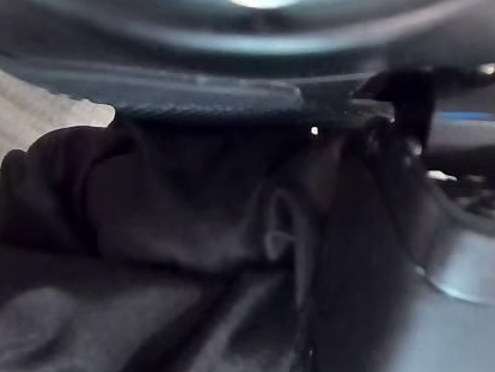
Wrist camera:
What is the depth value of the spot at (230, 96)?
6.5 cm
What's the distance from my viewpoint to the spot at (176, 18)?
5.1 cm
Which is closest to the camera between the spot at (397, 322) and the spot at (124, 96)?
the spot at (397, 322)
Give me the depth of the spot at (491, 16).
4.4 cm
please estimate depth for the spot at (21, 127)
62.3 cm
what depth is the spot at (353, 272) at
6.0 cm
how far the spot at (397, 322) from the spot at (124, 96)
6.2 cm
